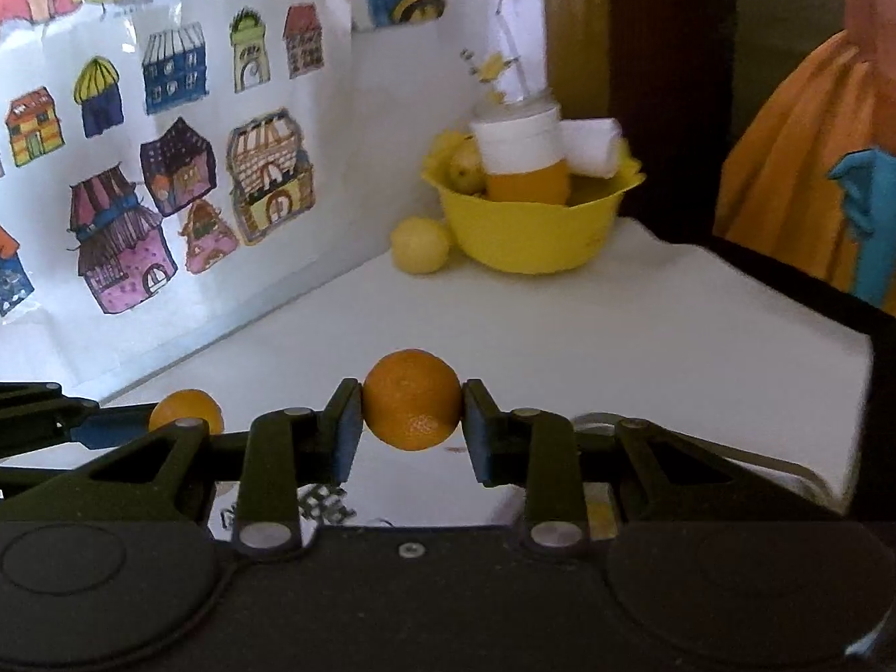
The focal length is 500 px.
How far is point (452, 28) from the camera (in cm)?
48.3
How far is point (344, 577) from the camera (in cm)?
4.9
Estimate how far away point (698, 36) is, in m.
0.531
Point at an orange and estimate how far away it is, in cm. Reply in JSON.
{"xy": [411, 400], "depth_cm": 13.3}
